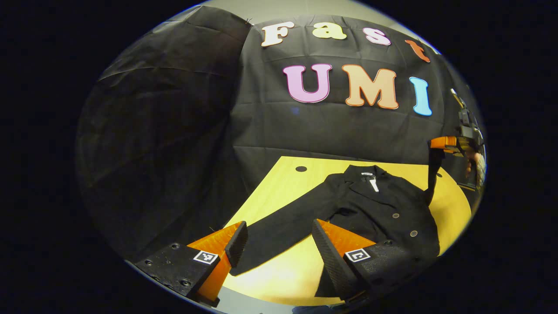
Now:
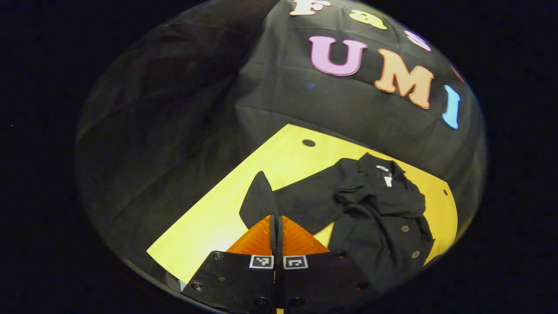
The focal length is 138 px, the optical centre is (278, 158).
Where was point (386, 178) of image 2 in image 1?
[371, 180]
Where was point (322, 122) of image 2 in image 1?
[310, 147]
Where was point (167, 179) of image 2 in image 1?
[187, 216]
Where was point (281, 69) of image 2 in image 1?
[264, 107]
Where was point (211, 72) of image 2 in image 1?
[207, 119]
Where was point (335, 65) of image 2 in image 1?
[309, 93]
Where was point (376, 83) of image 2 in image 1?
[347, 100]
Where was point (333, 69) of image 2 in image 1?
[309, 97]
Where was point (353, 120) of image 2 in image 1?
[336, 139]
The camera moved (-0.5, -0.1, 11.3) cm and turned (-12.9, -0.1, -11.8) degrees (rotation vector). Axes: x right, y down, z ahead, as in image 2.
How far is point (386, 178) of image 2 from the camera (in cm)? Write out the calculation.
In image 1: (371, 180)
Lens distortion: too large to triangulate
Depth by eye ≈ 31.9 cm
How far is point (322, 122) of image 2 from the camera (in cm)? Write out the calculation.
In image 1: (310, 147)
Lens distortion: too large to triangulate
Depth by eye ≈ 69.4 cm
